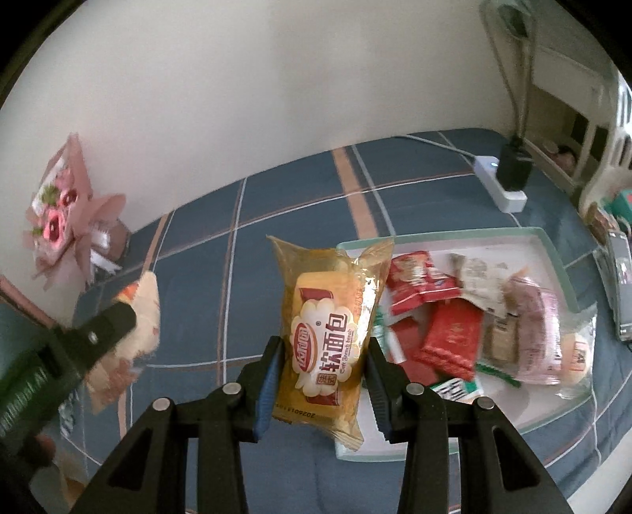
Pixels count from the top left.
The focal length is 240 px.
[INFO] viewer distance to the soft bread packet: 98 millimeters
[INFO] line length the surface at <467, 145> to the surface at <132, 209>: 809 millimeters
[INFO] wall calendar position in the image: not visible
